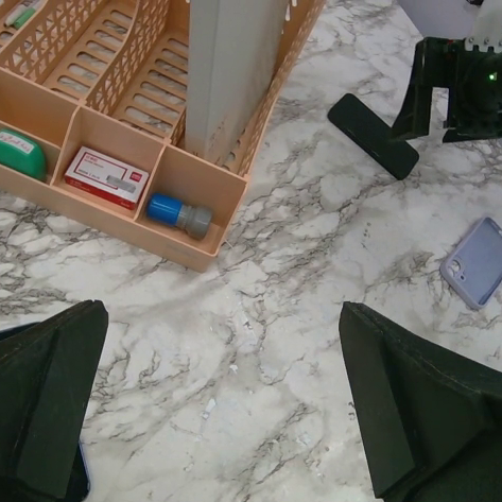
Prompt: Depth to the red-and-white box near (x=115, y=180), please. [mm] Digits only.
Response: 393

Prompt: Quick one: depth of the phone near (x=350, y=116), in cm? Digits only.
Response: 60.2

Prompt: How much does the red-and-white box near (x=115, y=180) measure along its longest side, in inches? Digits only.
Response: 2.7

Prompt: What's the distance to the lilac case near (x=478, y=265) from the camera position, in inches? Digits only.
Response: 22.6

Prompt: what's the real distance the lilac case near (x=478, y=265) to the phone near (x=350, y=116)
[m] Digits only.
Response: 0.277

